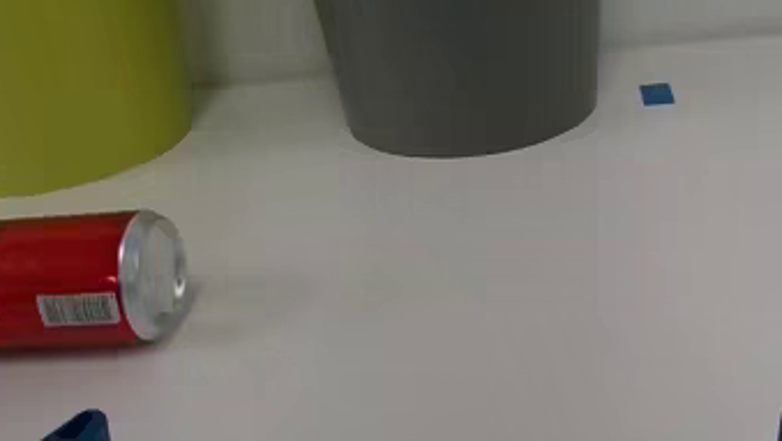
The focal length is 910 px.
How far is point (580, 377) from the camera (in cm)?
31.5
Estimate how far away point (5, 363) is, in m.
0.366
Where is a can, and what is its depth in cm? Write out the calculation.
Location: (116, 280)
Edges: (36, 217), (45, 346)
Apparent span = sqrt((45 - 36)^2 + (346 - 217)^2) = 129 px
True span: about 5.1 cm
Distance from the camera = focal length * true span / apparent span = 910 * 5.1 / 129 = 36.0 cm
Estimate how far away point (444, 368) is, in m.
0.330
